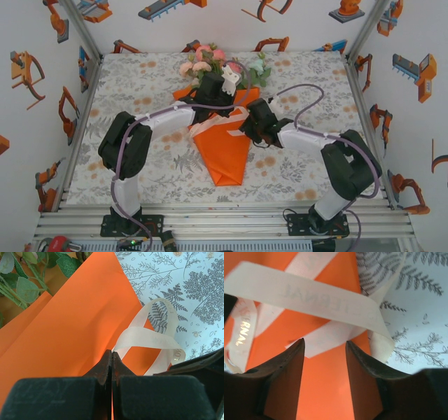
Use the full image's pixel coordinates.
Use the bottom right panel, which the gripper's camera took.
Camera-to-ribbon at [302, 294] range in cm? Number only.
11.5
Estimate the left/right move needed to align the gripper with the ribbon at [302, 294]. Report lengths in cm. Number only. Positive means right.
-1.6
